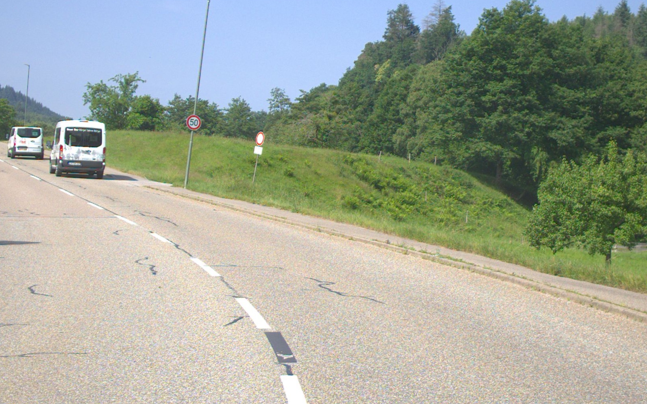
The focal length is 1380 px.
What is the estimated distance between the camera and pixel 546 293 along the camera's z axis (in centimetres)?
1751

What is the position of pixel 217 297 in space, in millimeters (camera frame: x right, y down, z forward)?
(-1279, 1147, 16611)

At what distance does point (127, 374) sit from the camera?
417 inches

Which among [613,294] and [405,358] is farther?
[613,294]

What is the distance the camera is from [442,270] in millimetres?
20883

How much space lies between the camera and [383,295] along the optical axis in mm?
17129

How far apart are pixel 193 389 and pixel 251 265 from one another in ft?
36.3

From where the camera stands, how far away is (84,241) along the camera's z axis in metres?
25.6

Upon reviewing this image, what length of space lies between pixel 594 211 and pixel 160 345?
3741 centimetres

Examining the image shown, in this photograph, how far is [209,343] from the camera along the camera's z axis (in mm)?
12414

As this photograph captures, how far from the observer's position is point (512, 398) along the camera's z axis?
9.64 metres

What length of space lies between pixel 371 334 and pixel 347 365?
212 centimetres

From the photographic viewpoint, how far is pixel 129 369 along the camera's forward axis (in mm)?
10880

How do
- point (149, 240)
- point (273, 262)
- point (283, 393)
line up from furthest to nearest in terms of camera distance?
point (149, 240) → point (273, 262) → point (283, 393)

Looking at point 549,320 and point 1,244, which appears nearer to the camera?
point 549,320

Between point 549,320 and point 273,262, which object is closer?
point 549,320

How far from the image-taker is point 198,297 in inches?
652

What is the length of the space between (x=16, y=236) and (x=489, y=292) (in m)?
11.8

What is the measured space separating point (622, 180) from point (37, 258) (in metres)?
30.8

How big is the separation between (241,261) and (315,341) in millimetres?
9274

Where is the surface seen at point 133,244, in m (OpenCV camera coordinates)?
(-3.45, 0.77, 25.03)

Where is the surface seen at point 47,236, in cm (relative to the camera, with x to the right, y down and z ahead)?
(-526, 65, 2625)

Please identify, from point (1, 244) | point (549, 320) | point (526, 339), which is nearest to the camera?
point (526, 339)
